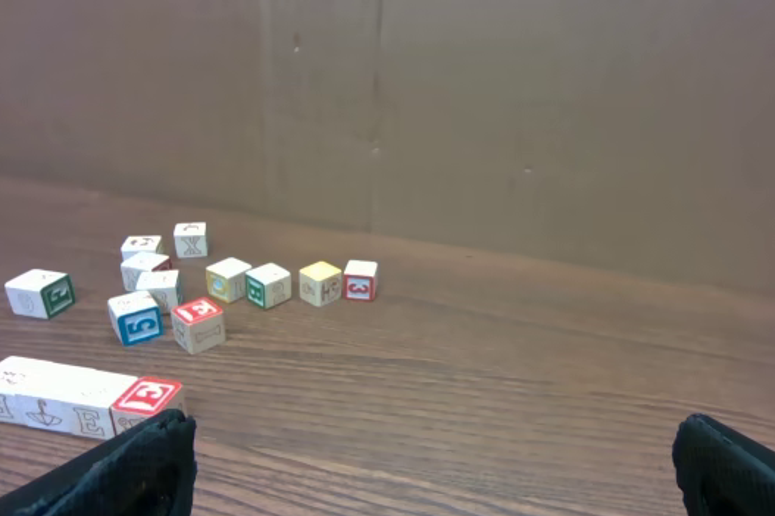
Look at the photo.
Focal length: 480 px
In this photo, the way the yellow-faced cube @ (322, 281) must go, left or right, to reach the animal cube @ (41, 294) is left.
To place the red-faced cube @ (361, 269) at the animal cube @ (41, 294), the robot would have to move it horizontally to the left in the image.
